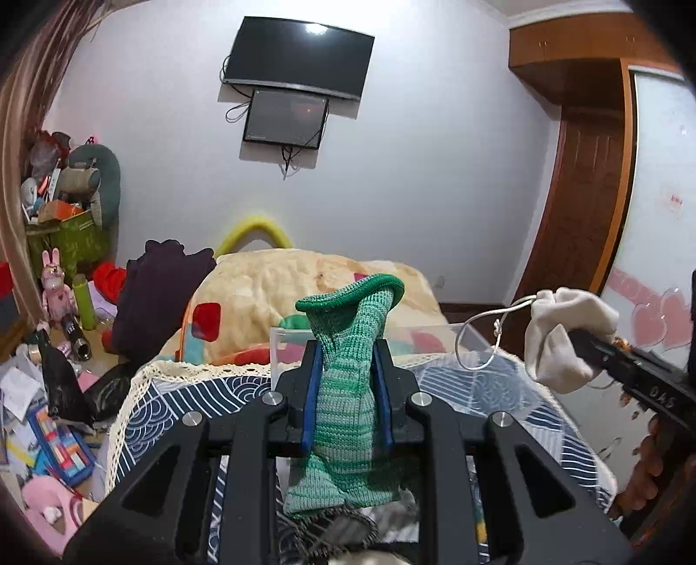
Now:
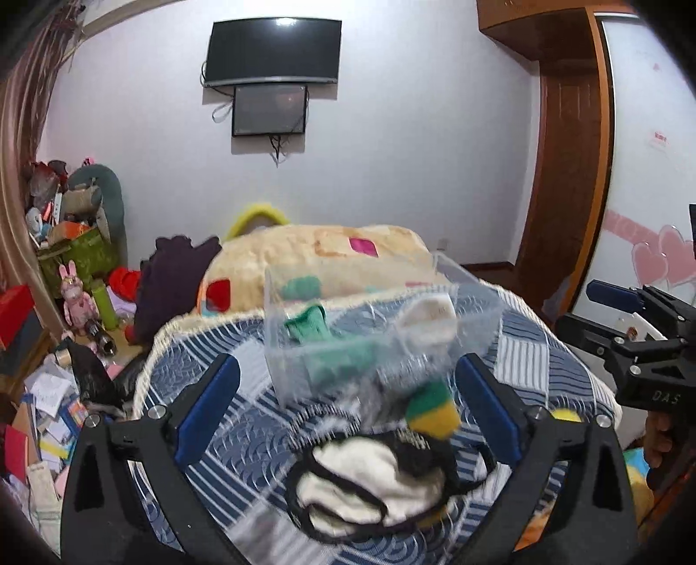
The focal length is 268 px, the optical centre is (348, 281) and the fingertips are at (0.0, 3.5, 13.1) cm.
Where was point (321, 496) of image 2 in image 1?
out of view
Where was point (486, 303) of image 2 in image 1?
[505, 380]
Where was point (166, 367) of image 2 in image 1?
[143, 424]
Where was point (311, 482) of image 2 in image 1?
out of view
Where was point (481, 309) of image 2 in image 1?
[500, 387]
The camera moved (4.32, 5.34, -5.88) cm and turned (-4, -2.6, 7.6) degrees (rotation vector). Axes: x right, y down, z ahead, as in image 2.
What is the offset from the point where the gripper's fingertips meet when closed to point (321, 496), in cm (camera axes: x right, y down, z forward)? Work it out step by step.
Match in image 1: out of view, so can't triangulate
Depth by eye ≈ 14.1 cm
Right of the camera ≈ -1.9 cm
Down from the camera ≈ 15.0 cm
From the fingertips = (right, down, depth) − fingertips = (-1.9, 15.0, 14.1) − (0.0, 3.5, 13.1) = (-1.9, 11.5, 1.0) cm
Would closing now pinch that exact spot? no
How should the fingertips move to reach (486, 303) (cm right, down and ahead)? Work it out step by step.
Match in image 1: (505, 380)
Lens distortion: too large to triangulate
Depth by eye ≈ 28.9 cm
Right of the camera ≈ 16.5 cm
Down from the camera ≈ 2.6 cm
From the fingertips = (right, down, depth) − fingertips = (16.5, 2.6, 28.9) − (0.0, 3.5, 13.1) = (16.5, -0.9, 15.8) cm
Would closing now pinch that exact spot? no
